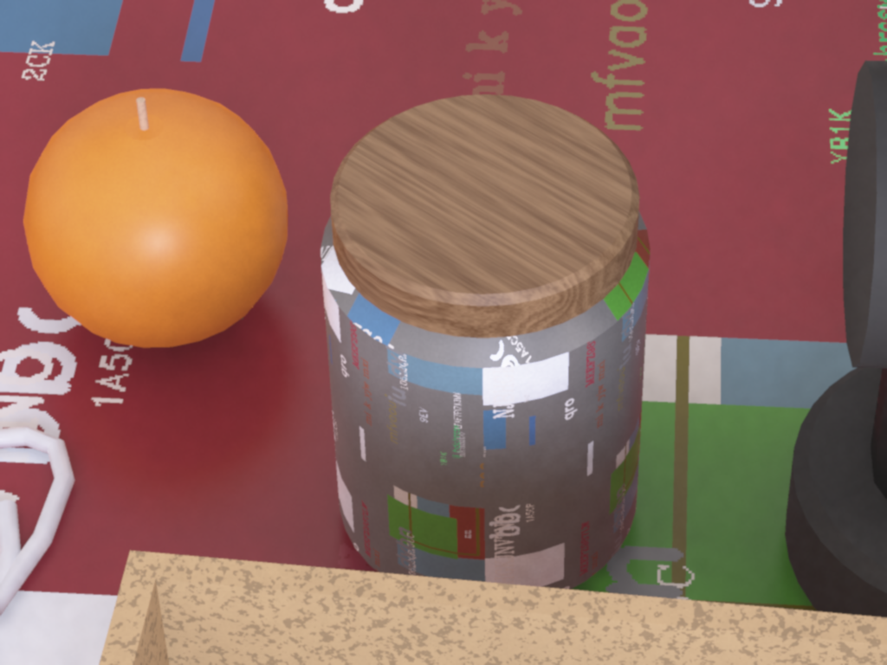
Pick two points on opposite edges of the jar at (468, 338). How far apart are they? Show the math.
True size ≈ 8.1 cm
Edge pixels: (326, 331), (645, 348)
Size in pixels = √((645 − 326)² + (348 − 331)²) = 319 px
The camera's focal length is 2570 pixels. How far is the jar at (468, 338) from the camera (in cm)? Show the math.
Depth = focal length × true size / size in pixels = 2570 × 8.1 / 319 = 65.3 cm
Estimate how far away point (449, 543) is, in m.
0.672
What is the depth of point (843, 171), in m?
0.816
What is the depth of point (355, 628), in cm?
55.7
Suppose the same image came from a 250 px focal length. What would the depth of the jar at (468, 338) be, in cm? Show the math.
Depth = focal length × true size / size in pixels = 250 × 8.1 / 319 = 6.3 cm
